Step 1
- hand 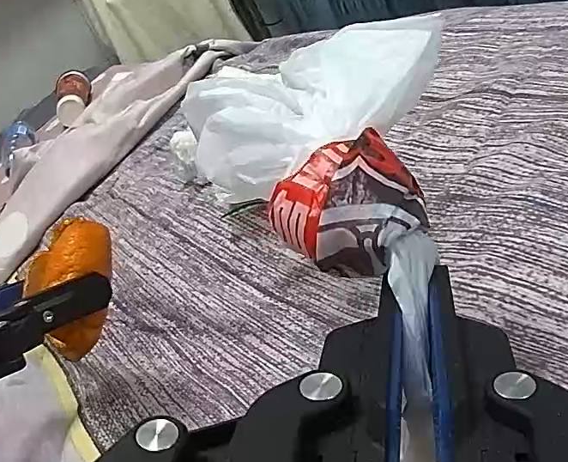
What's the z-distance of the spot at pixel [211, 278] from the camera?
Around 37.2 centimeters
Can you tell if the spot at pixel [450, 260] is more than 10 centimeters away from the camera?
Yes
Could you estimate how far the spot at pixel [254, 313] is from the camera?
Around 33.9 centimeters
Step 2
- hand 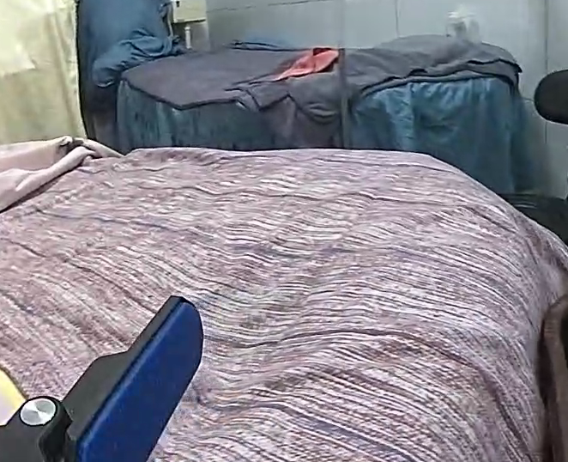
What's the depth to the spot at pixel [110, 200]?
Around 62.0 centimeters
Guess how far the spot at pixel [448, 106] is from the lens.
Around 102.3 centimeters
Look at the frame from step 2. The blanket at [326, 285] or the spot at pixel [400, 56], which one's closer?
The blanket at [326, 285]
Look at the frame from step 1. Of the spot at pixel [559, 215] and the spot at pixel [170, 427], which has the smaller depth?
The spot at pixel [170, 427]
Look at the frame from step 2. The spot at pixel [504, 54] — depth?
Around 117.3 centimeters
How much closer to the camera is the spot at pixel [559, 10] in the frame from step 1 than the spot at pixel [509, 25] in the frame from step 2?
90.9 centimeters
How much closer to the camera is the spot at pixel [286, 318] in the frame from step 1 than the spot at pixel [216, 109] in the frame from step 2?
89.3 centimeters
